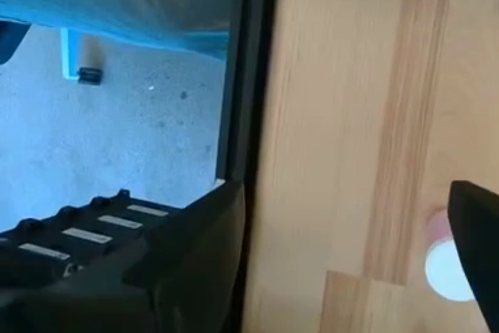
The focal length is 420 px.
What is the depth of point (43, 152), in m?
1.341
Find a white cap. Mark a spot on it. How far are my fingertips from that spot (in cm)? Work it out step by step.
Where the fingertips would meet: pixel (353, 199), depth ≈ 10.9 cm
White cap: pixel (443, 265), depth ≈ 17.8 cm
Ahead = object depth - fingertip depth = 17.8 - 10.9 = 6.9 cm
Right of the fingertips ≈ 4.5 cm
Down from the fingertips ≈ 4.0 cm
Total distance = sqrt(ahead^2 + right^2 + down^2) = sqrt(6.9^2 + 4.5^2 + 4.0^2) = 9.2 cm
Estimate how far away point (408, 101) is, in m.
0.239
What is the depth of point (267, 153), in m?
0.268
